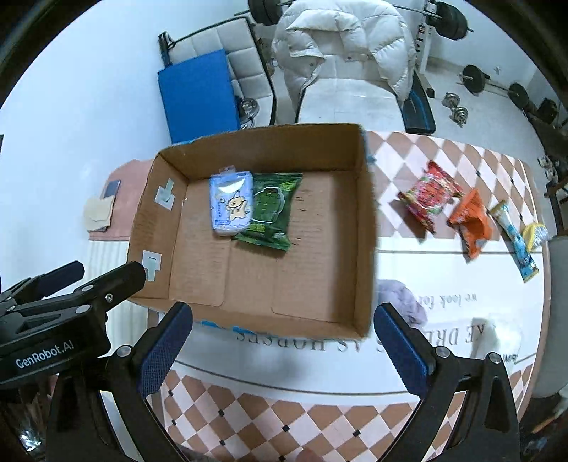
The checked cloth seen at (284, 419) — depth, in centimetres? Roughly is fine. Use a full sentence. From the viewpoint of this photo, the checked cloth seen at (284, 419) is 27 centimetres away.
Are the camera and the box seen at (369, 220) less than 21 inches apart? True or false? True
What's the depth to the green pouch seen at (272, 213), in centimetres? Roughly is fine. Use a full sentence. The green pouch seen at (272, 213) is at a depth of 30 centimetres.
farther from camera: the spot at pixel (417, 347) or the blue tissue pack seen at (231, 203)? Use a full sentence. From the camera's viewpoint, the farther of the spot at pixel (417, 347) and the blue tissue pack seen at (231, 203) is the blue tissue pack seen at (231, 203).
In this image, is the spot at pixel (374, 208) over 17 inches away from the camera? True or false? False
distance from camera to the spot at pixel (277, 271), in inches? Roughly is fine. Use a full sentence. The spot at pixel (277, 271) appears at a camera distance of 13 inches.
